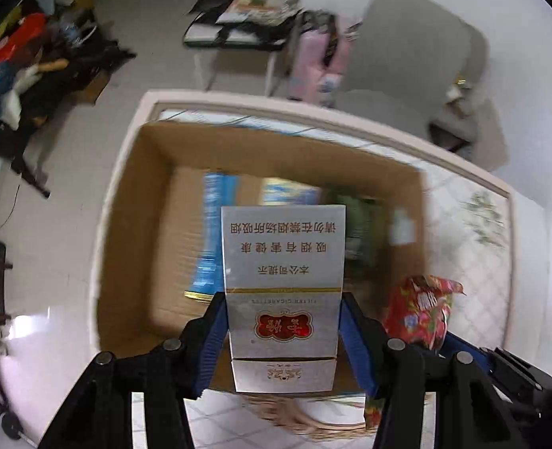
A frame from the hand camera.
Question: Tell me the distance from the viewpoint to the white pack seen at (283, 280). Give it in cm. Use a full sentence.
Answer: The white pack seen at (283, 280) lies at roughly 11.9 cm from the camera.

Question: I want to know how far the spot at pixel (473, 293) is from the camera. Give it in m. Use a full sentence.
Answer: Along the camera's viewing axis, the spot at pixel (473, 293) is 0.361 m out.

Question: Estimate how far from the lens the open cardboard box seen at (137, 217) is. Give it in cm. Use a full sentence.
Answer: From where the picture was taken, the open cardboard box seen at (137, 217) is about 26.0 cm away.

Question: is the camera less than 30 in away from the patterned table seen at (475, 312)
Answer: yes

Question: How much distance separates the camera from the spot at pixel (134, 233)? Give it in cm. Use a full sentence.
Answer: From the viewpoint of this photo, the spot at pixel (134, 233) is 25.7 cm away.

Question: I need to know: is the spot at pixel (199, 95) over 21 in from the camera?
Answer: no

